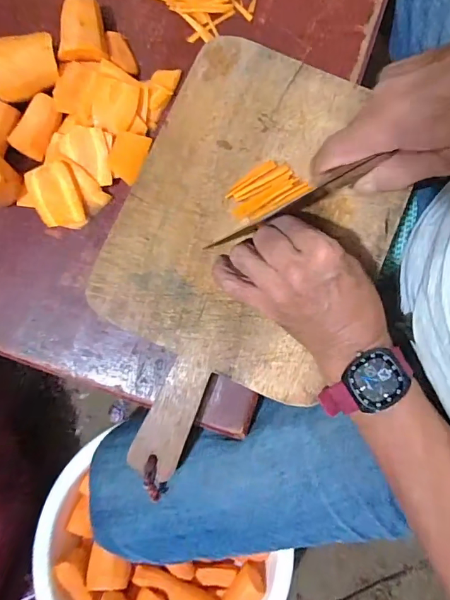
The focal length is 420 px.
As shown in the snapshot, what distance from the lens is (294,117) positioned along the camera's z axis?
0.37 meters

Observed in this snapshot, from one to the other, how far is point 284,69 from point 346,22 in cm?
10.0

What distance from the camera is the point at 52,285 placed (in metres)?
0.42

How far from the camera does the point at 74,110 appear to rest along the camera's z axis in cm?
39.1

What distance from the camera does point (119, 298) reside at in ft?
1.25

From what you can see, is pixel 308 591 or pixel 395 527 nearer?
pixel 395 527

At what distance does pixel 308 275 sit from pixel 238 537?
24.1 centimetres

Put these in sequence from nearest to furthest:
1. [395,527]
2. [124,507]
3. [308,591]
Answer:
1. [395,527]
2. [124,507]
3. [308,591]

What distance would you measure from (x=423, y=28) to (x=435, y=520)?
18.95 inches

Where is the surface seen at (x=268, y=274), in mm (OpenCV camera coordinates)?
(33, -21, 313)

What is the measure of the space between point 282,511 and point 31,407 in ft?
1.74

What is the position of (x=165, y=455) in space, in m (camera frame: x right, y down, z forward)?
(-0.049, 0.127, 0.384)

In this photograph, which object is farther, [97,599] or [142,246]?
[97,599]

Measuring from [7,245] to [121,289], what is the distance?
0.13m

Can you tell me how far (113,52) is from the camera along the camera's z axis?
39.6 cm

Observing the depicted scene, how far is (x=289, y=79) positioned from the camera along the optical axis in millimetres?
374

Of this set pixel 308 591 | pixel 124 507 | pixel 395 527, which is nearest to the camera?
pixel 395 527

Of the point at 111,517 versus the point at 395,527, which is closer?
the point at 395,527

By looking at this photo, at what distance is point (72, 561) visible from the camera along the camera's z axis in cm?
69.4

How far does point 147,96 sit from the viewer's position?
398 millimetres

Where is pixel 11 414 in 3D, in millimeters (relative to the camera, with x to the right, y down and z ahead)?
(-336, 172, 732)

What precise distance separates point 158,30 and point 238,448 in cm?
41.5

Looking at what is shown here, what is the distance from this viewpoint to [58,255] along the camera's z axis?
415 millimetres
